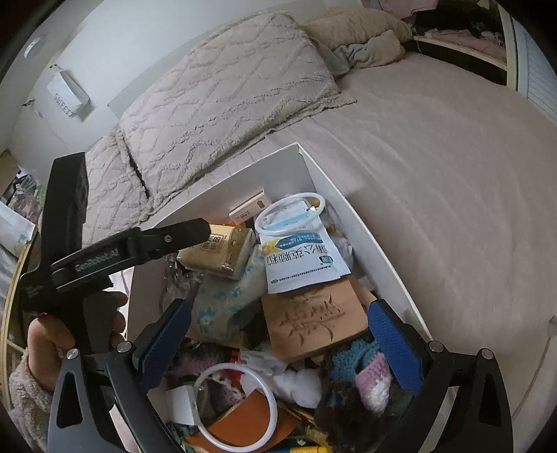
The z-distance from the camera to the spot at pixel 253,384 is 14.3 centimeters.
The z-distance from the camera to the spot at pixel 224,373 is 16.2 centimeters.
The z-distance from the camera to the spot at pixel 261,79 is 45.7 centimeters.
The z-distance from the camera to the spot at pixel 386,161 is 31.7 centimeters.
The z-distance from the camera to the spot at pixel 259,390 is 13.5 centimeters.
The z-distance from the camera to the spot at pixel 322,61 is 45.3 centimeters.
